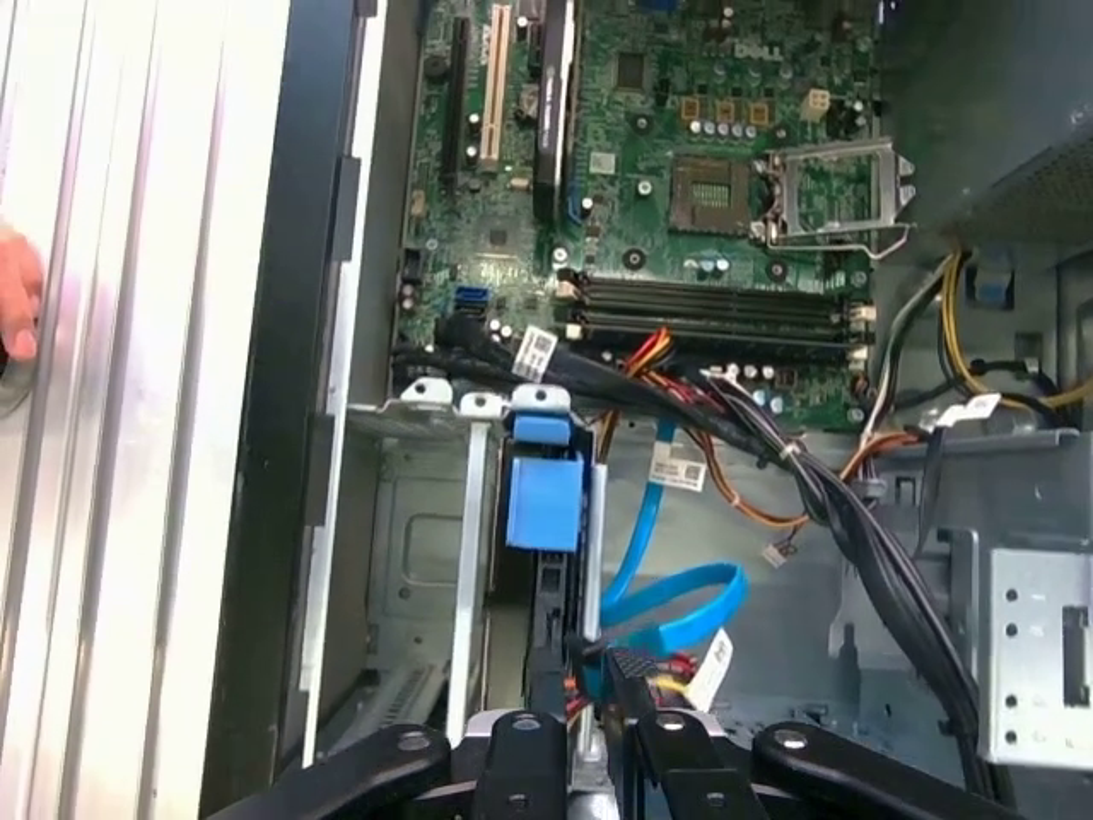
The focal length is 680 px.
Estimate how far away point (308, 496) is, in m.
0.187
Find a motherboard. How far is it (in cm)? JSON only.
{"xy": [636, 166], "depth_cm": 35.9}
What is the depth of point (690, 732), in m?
0.110
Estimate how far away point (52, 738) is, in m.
0.347
